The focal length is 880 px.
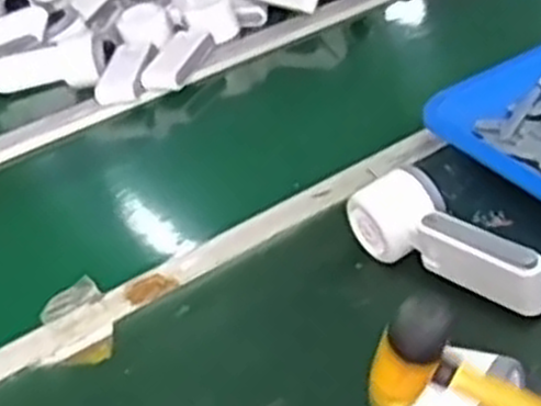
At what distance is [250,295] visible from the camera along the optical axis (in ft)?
2.14

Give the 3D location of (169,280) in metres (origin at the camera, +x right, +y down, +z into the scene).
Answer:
(-0.073, 0.060, 0.702)

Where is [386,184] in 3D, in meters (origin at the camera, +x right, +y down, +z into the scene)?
(0.085, -0.013, 0.631)

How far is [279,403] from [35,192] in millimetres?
599

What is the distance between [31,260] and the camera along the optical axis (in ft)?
3.57

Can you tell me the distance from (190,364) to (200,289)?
0.07 m

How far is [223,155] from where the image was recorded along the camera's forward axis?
183.9 cm

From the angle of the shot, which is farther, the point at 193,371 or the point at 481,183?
the point at 481,183

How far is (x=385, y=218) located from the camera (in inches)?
24.66

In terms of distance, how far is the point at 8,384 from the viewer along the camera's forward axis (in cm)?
63.6

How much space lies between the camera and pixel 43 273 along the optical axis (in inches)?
42.94

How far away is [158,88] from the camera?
98.3 cm

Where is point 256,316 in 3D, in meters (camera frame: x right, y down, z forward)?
(-0.008, 0.081, 0.638)

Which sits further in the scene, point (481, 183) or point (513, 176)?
point (481, 183)

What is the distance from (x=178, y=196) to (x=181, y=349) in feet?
4.05

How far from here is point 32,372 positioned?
0.64m

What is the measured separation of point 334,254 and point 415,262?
6.7 centimetres

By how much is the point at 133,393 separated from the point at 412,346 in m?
0.32

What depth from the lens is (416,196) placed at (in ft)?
2.06

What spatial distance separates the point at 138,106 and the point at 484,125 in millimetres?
396
